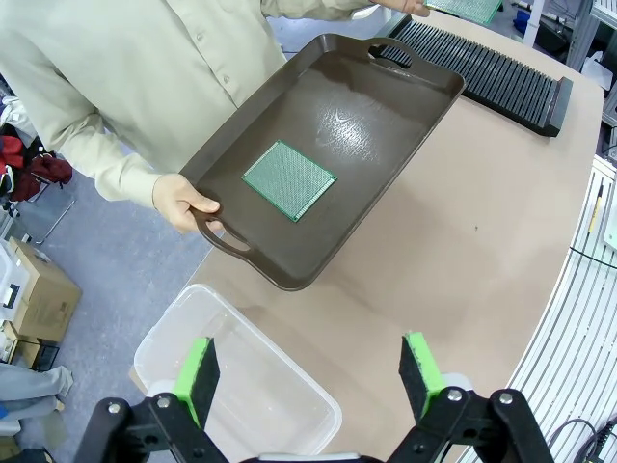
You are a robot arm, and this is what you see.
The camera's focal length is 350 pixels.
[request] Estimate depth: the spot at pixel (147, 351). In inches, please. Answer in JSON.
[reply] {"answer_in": 21.1}
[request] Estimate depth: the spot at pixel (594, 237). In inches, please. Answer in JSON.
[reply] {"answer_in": 24.7}
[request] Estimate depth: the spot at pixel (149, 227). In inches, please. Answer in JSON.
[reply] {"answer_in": 69.3}
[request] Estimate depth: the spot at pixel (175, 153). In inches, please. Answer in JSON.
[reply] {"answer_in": 24.5}
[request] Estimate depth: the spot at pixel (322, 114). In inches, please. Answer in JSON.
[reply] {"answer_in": 20.8}
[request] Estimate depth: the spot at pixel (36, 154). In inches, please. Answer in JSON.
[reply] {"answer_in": 65.4}
